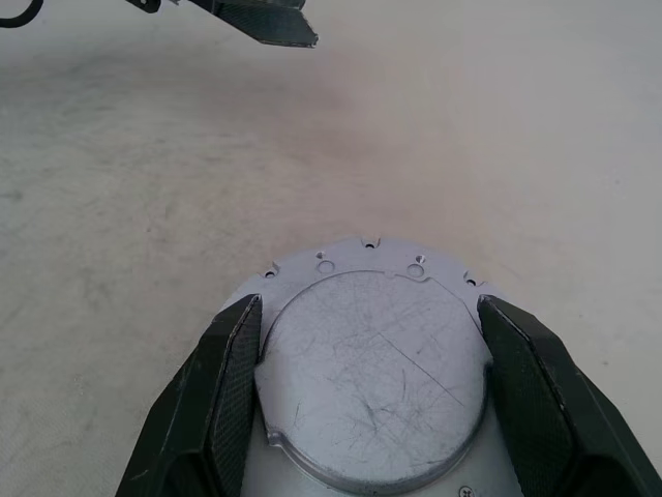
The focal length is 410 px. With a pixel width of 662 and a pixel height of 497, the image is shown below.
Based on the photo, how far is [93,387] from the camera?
0.370 feet

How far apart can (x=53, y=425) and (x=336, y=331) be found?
0.078 metres

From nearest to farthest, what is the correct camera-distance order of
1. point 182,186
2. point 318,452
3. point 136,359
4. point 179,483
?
point 179,483 < point 318,452 < point 136,359 < point 182,186

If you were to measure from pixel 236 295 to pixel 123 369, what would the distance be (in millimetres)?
41

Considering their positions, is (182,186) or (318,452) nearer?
(318,452)

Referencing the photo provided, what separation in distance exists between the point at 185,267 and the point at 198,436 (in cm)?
8.9

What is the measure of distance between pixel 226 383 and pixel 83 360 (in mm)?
70

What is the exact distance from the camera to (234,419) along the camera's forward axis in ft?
0.252

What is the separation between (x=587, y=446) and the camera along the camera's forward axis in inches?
2.43

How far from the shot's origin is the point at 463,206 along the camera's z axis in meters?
0.168

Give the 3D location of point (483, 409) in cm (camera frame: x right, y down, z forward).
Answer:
(3.4, 3.5, 8.9)

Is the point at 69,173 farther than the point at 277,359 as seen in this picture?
Yes

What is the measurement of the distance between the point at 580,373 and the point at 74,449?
116mm

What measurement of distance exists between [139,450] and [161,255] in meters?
0.095

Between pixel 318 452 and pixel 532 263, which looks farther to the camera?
pixel 532 263

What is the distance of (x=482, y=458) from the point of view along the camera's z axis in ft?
0.278

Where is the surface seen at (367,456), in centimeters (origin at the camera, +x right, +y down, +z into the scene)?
(0.8, 4.2, 8.2)

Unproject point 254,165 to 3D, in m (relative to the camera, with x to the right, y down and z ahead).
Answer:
(-0.032, -0.037, 0.181)

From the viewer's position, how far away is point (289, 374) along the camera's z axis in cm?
9.4

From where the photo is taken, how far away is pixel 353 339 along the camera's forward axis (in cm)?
9.9

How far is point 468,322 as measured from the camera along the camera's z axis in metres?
0.102

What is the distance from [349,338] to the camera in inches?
3.91

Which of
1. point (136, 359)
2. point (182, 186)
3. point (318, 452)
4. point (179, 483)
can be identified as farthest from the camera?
point (182, 186)
